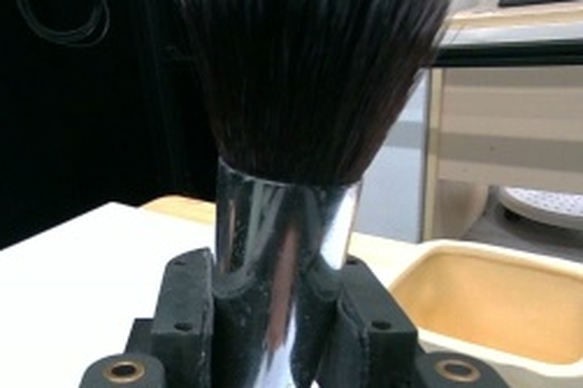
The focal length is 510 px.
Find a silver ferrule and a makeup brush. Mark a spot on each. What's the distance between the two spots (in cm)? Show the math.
Silver ferrule: pixel (284, 219), depth ≈ 7.5 cm
Makeup brush: pixel (314, 49), depth ≈ 6.0 cm
Gap in the image plane ≈ 1.9 cm
Depth gap = 7.5 - 6.0 = 1.5 cm
Straight-line distance = √(gap in the image plane² + depth gap²) = √(1.9² + 1.5²) = 2.4 cm
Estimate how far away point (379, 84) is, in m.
0.064
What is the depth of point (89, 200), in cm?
165.7
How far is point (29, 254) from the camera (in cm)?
56.4
